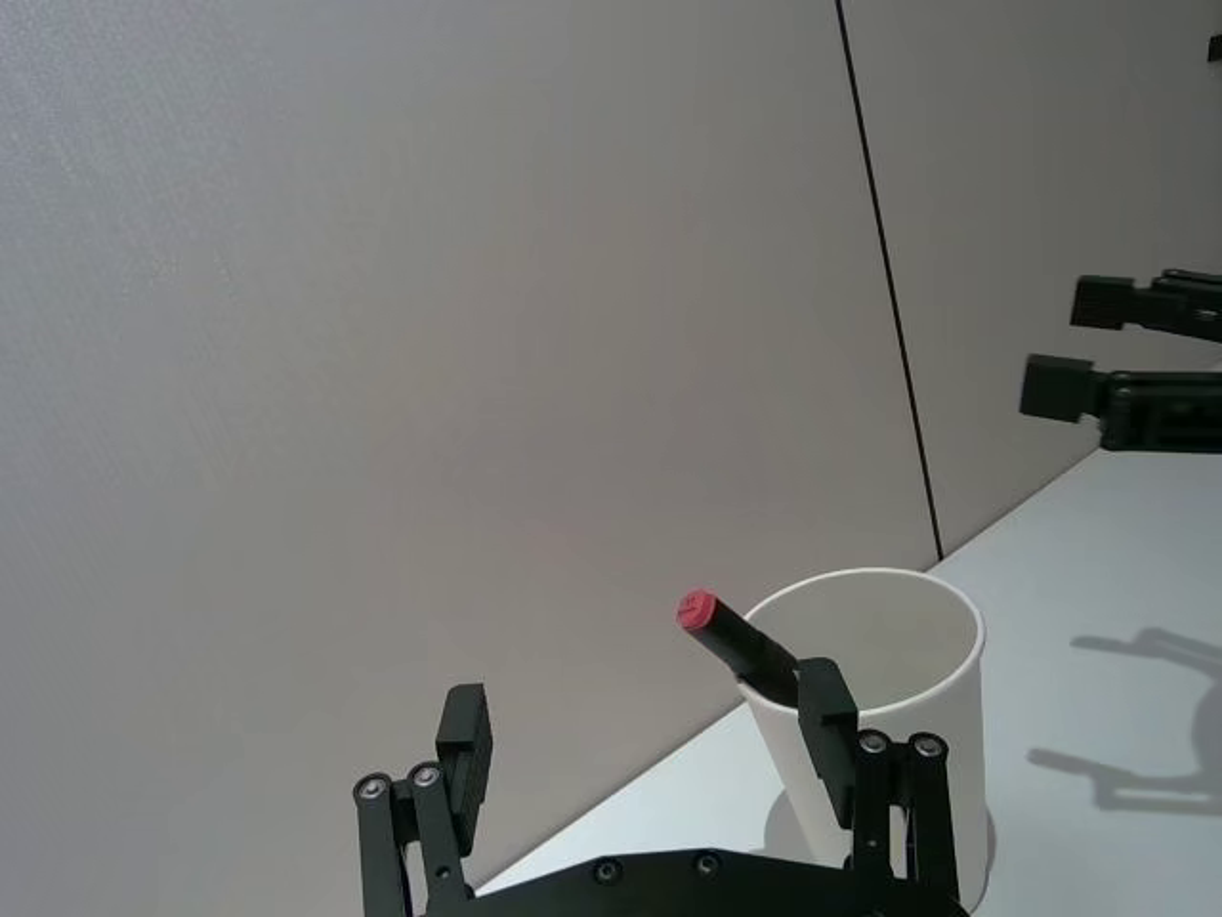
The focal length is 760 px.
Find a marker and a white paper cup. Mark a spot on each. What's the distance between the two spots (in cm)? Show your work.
Marker: at (739, 644), depth ≈ 25.4 cm
White paper cup: at (902, 631), depth ≈ 29.8 cm
Gap across the image ≈ 7.2 cm
Depth gap = 29.8 − 25.4 = 4.4 cm
Distance = √(gap across the image² + depth gap²) = √(7.2² + 4.4²) = 8.4 cm
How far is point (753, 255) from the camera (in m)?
0.398
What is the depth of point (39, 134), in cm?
24.7
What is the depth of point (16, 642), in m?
0.259
